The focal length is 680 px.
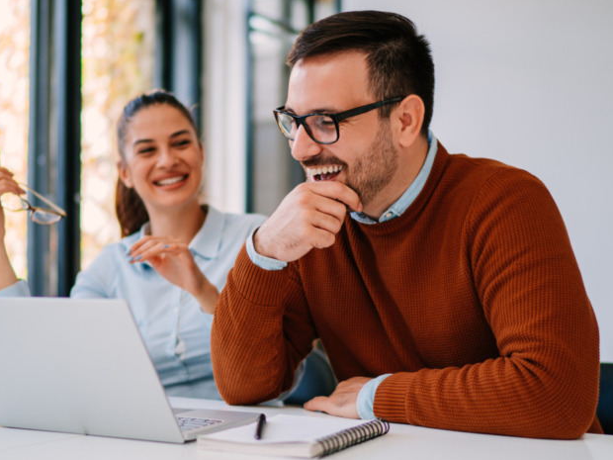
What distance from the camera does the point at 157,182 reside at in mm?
2162

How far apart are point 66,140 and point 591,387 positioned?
2.42 meters

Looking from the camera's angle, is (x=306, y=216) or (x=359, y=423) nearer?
(x=359, y=423)

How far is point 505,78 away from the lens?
3060 millimetres

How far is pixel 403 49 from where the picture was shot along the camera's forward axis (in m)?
1.46

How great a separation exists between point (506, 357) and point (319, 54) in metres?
0.70

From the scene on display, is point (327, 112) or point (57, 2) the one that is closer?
point (327, 112)

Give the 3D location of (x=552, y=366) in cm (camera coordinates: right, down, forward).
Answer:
(39, 22, 109)

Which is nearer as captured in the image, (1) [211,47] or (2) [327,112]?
(2) [327,112]

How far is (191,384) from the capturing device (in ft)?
6.33

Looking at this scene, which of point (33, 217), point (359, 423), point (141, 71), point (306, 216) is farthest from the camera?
point (141, 71)

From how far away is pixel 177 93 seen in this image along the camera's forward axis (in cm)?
380

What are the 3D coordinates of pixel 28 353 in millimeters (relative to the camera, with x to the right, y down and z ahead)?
(-408, 181, 992)

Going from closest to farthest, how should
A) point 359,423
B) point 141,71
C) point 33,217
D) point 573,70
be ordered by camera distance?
point 359,423 → point 33,217 → point 573,70 → point 141,71

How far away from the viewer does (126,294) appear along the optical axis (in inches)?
80.2

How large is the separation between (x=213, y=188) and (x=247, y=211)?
24 cm

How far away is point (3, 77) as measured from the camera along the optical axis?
2.71 m

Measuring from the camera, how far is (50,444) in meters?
0.99

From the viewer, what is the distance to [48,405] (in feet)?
3.41

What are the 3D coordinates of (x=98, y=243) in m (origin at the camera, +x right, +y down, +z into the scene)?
(-0.97, 0.06, 3.15)

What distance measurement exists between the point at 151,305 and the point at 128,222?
1.53ft

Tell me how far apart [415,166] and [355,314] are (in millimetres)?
341

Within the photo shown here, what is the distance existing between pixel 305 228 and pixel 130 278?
0.93 m
